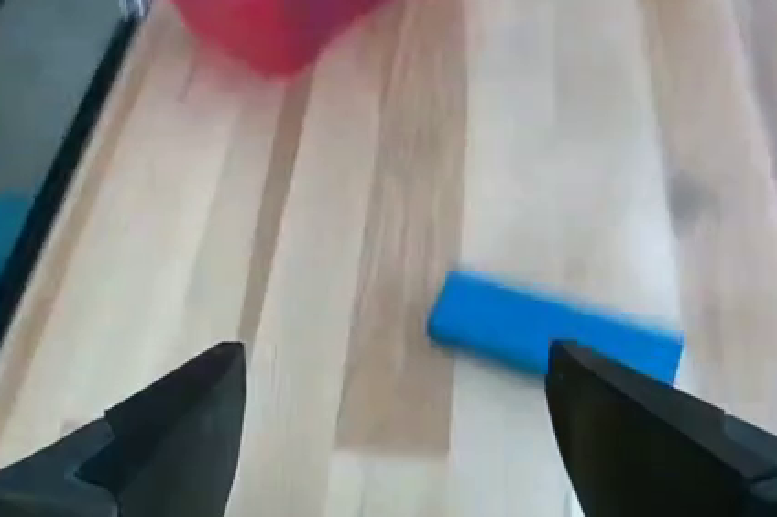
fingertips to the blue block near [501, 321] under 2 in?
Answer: no
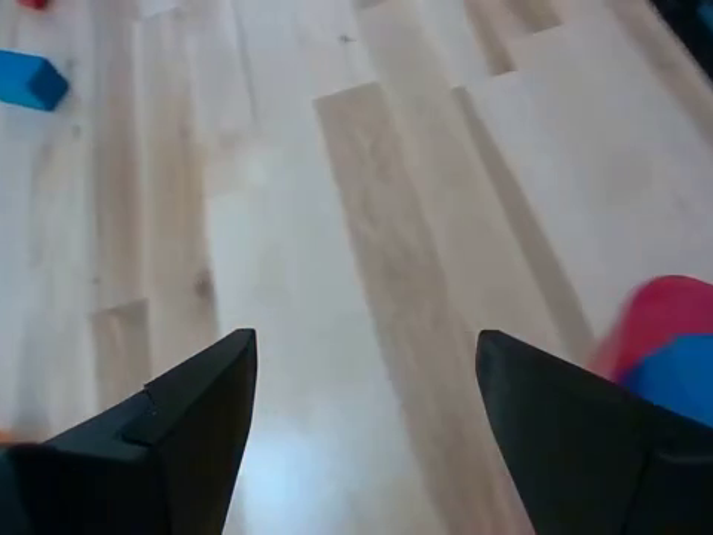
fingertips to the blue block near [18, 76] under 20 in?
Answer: yes
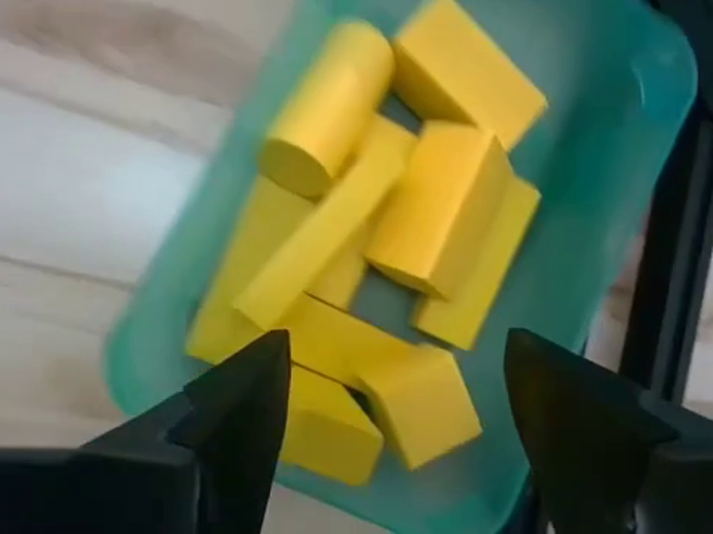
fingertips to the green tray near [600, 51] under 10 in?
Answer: yes
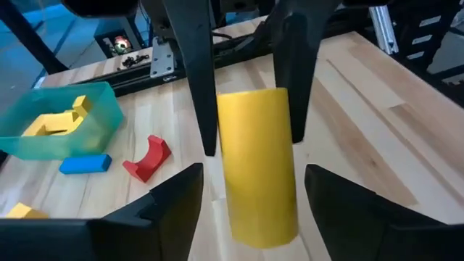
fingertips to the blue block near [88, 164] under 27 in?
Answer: yes
